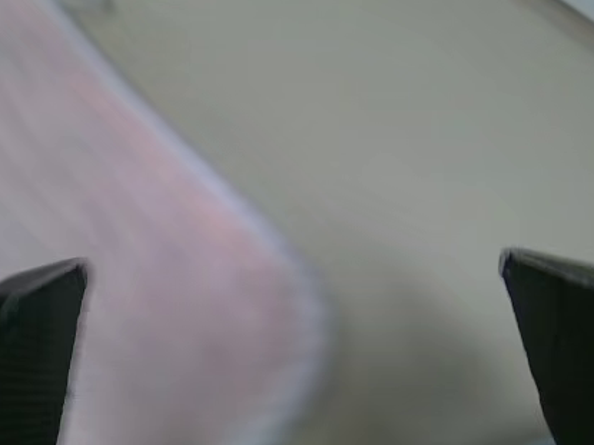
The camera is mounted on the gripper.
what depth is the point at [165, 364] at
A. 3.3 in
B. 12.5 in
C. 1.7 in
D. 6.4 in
D.
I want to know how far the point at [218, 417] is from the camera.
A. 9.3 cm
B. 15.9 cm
B.
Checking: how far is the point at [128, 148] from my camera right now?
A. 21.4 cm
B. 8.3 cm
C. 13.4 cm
A.
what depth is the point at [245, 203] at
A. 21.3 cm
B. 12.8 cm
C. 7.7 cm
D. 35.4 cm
A.
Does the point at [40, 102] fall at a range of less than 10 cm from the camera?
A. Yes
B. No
B.
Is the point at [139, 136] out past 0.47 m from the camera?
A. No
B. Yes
A.
